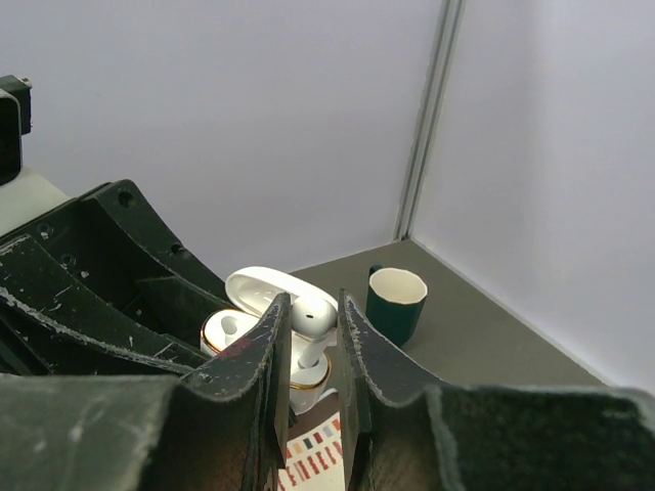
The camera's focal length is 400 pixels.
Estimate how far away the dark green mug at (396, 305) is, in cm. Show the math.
Real size ≈ 7.9 cm
Opposite edges: (368, 296), (420, 314)
Apparent size = sqrt((420 - 368)^2 + (314 - 296)^2) = 55 px
Depth = focal length * real size / apparent size = 400 * 7.9 / 55 = 57.5 cm
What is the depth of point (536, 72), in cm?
62.6
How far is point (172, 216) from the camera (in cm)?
64.1
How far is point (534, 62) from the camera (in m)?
0.624
